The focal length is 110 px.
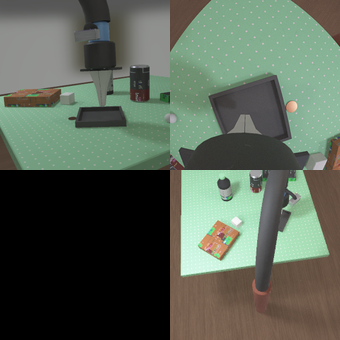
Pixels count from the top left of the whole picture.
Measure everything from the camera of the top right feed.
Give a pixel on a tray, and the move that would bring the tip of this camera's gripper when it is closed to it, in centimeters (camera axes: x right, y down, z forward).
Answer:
(254, 105), offset (1.5, -1.5, 3.7)

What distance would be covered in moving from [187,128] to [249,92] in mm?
161

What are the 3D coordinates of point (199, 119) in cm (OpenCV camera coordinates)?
(-11.3, 7.1, 20.8)

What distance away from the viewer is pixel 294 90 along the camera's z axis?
20.9cm

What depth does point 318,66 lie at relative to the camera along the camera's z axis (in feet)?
0.679

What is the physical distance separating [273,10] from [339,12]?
1439 millimetres

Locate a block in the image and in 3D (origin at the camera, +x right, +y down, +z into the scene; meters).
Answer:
(316, 162), at (0.143, 0.172, 0.193)

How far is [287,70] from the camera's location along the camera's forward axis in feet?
0.674

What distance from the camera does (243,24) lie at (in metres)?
0.195

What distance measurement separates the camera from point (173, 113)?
20.5cm

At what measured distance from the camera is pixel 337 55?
20.6 centimetres

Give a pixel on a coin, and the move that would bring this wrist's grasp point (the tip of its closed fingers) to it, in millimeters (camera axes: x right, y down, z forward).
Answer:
[291,106], offset (84, -10, 40)

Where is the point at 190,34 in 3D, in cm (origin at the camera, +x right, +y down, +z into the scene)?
(-12.9, -10.3, 19.3)

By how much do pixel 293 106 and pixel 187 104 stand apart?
213 millimetres

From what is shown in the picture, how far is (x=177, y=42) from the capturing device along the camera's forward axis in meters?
0.193

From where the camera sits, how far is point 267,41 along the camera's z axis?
200mm

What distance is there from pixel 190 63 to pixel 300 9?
254 millimetres

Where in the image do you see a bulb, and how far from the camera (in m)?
(170, 118), 0.186 m
